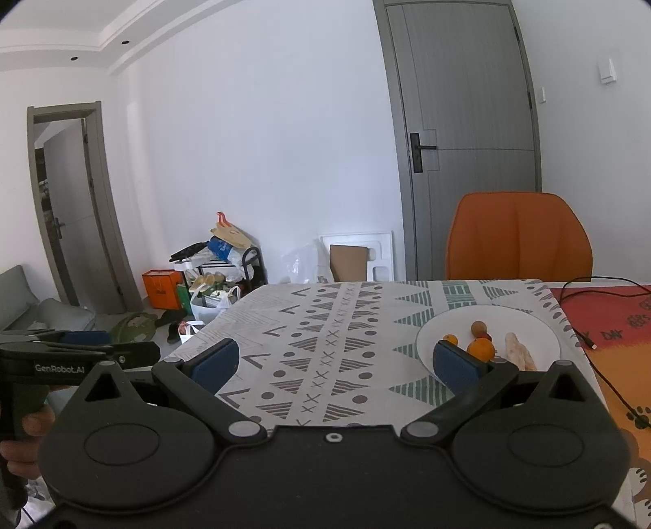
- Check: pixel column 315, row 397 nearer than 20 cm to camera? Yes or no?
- No.
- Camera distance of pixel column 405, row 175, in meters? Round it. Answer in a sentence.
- Pixel column 405, row 175 appears at a camera distance of 1.71 m.
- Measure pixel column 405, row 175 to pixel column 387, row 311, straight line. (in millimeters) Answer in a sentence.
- In the real scene, pixel column 405, row 175 and pixel column 387, row 311 are separated by 1357 mm, point to point.
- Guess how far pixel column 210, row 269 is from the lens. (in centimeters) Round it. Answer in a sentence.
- The camera sees pixel column 210, row 269 at a depth of 213 cm.
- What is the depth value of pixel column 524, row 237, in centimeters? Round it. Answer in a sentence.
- The z-distance from the camera to pixel column 524, row 237 is 79 cm.
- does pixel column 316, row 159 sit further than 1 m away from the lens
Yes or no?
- Yes.
